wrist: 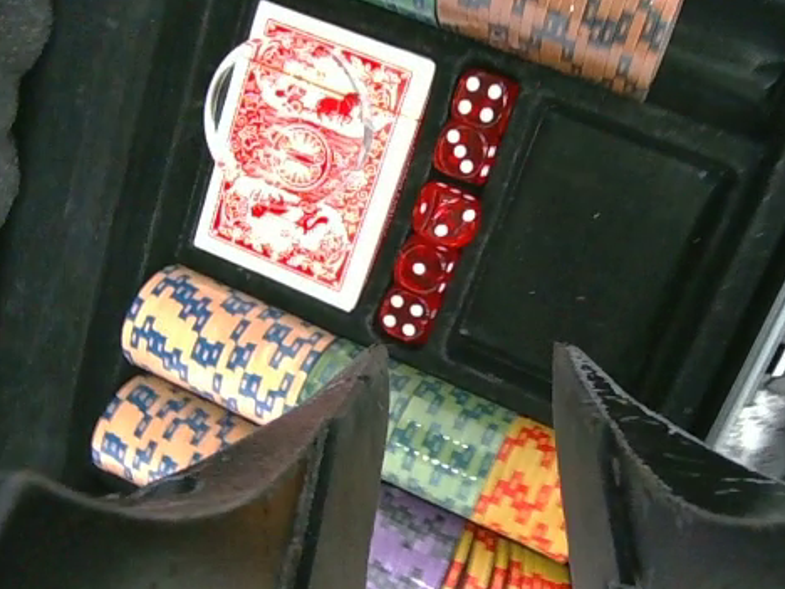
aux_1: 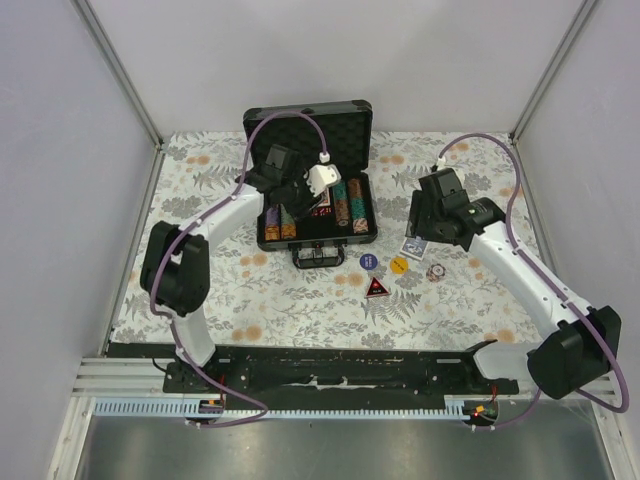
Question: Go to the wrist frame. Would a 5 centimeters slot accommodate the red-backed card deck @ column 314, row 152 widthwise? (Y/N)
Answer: N.

